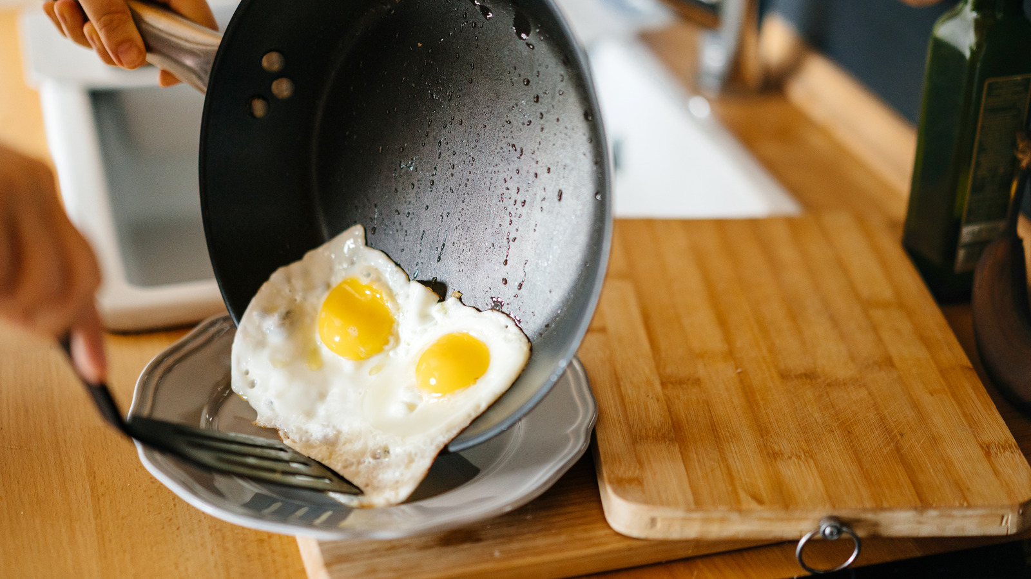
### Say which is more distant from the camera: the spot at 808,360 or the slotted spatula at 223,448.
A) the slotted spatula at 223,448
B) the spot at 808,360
B

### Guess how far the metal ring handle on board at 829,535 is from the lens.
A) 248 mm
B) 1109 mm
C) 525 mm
C

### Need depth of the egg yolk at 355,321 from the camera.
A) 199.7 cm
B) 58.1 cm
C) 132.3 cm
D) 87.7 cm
B

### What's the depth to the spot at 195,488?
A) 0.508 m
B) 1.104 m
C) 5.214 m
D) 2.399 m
A

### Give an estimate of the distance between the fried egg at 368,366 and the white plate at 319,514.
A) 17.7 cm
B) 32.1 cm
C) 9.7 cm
C

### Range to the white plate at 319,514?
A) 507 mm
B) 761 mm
A

